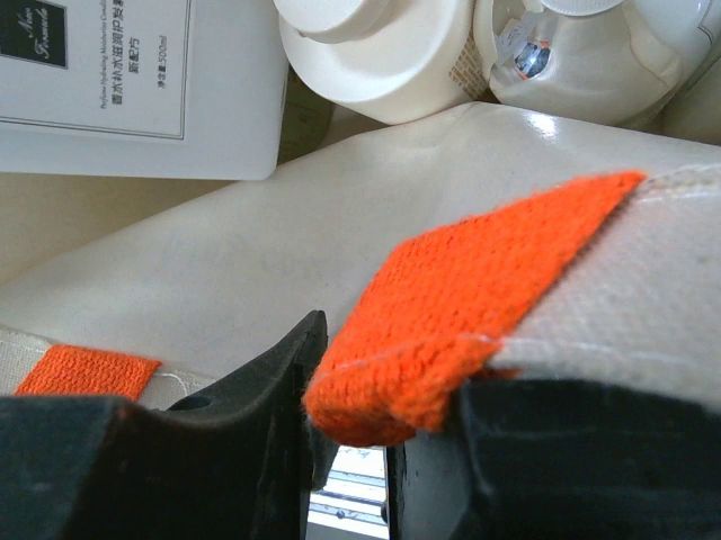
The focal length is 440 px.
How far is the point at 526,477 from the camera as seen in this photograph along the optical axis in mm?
35

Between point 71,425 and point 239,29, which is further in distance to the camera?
point 239,29

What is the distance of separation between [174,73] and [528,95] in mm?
115

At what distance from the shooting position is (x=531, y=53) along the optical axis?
136 mm

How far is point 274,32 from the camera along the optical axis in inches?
6.05

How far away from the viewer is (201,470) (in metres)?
0.05

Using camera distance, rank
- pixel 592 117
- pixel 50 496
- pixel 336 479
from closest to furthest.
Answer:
pixel 50 496, pixel 592 117, pixel 336 479

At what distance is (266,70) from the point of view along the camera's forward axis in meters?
0.16

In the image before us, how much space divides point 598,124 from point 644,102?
0.01 metres

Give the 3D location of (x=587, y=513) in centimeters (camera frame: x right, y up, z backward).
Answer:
(1.7, -1.9, -3.3)

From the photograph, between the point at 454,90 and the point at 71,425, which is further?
the point at 454,90

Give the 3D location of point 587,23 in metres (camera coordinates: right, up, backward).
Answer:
(0.060, 0.067, -0.120)

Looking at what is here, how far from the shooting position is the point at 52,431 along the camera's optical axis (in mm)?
34

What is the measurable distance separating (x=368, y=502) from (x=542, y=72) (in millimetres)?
310

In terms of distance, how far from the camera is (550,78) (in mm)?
135

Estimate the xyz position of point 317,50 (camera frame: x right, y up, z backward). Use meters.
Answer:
(-0.017, 0.072, -0.146)

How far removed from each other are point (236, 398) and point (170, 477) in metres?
0.03

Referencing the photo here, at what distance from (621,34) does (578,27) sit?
11mm

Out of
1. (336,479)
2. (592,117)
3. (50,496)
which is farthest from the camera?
(336,479)

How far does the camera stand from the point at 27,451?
33 millimetres

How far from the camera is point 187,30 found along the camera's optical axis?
0.14 meters
